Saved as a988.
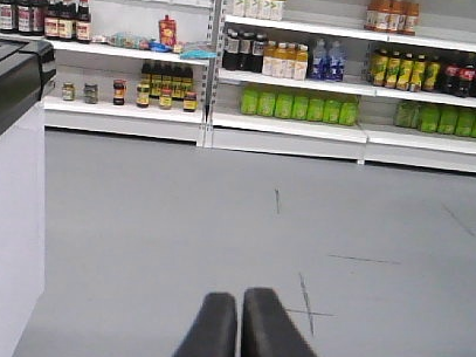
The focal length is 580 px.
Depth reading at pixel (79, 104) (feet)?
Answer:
Around 10.6 feet.
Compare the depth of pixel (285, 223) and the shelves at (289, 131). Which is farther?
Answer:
The shelves at (289, 131).
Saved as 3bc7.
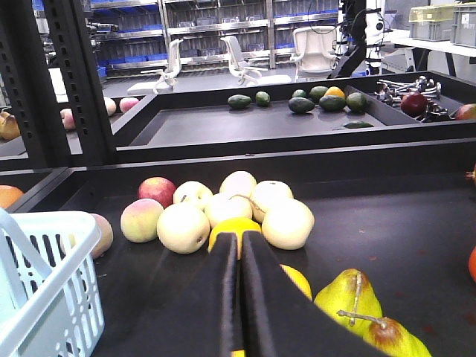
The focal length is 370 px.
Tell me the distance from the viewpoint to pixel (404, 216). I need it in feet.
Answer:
Around 2.2 feet.
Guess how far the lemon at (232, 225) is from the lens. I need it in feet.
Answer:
Around 1.9 feet.
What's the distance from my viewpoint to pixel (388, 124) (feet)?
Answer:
Around 3.8 feet.
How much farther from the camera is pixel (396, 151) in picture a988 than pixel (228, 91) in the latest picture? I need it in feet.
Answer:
5.6 feet.
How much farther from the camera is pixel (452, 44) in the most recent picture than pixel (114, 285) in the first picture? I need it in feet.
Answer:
1.5 feet.
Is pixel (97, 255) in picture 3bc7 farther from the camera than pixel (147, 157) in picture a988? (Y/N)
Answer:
N.
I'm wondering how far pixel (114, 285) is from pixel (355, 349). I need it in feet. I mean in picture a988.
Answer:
Around 2.5 feet.
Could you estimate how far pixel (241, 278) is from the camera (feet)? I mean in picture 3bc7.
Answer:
Around 0.4 feet.
